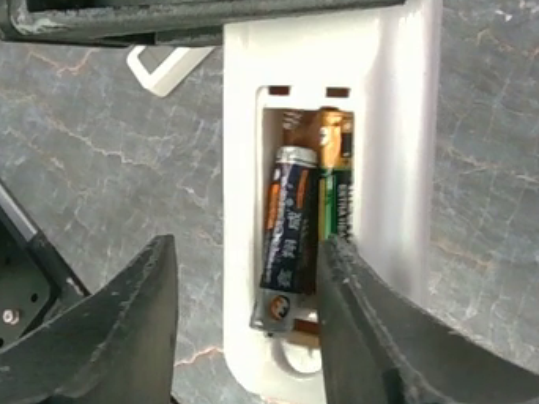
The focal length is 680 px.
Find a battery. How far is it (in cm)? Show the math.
Pixel: (293, 193)
Opposite edges: (277, 331), (303, 148)
Span in pixels = sqrt((303 - 277)^2 + (331 - 148)^2) = 185 px
Actual span ≈ 4.2 cm
Distance = focal length * actual span / span in pixels = 680 * 4.2 / 185 = 15.4 cm
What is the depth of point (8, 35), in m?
0.15
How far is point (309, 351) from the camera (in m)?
0.16
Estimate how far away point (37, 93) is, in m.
0.53
